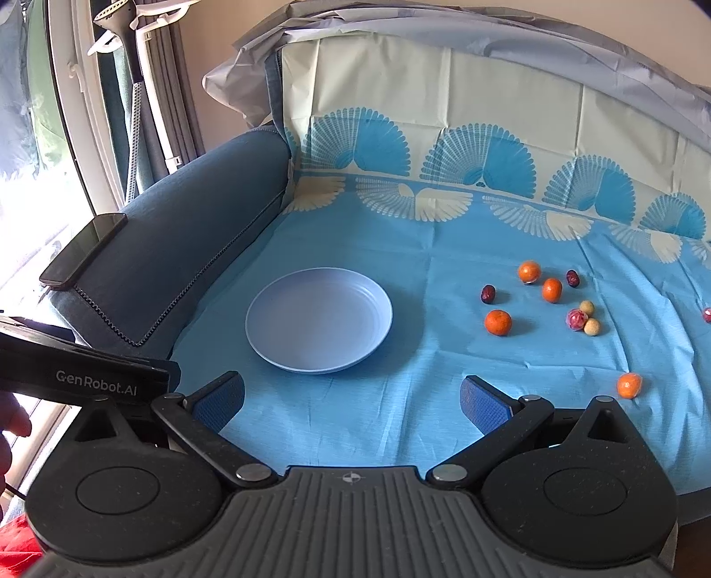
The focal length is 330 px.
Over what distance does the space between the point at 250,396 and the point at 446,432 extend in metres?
0.230

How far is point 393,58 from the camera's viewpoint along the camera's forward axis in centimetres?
60.5

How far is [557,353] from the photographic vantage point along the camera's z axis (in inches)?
15.25

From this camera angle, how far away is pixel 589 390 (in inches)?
13.14

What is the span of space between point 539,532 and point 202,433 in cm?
7.4

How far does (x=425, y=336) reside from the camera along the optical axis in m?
0.432

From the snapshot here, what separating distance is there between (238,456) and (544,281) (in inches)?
22.10

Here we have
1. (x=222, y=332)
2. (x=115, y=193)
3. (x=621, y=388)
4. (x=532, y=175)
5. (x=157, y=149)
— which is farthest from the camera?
(x=115, y=193)

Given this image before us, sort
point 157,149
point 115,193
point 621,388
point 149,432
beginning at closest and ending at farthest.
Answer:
point 149,432 → point 621,388 → point 157,149 → point 115,193

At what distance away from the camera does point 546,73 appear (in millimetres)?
520

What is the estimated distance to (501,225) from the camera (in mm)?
629

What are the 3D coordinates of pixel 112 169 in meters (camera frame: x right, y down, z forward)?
(-0.852, -0.455, 0.887)

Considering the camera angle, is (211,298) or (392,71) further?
(392,71)

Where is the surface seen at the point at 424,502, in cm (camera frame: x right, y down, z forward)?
(1.2, 3.6, 5.0)

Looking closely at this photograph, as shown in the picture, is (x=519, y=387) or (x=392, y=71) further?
(x=392, y=71)

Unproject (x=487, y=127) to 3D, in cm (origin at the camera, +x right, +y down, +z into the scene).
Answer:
(30.0, -38.2, 63.2)

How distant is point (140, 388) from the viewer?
12.0 cm

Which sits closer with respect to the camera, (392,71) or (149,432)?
(149,432)

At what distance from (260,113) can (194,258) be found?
53.6cm

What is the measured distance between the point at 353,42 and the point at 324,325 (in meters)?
0.643

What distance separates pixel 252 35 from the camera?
2.008 feet

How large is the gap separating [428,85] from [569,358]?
0.617 metres

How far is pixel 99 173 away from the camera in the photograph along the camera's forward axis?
88.1 cm
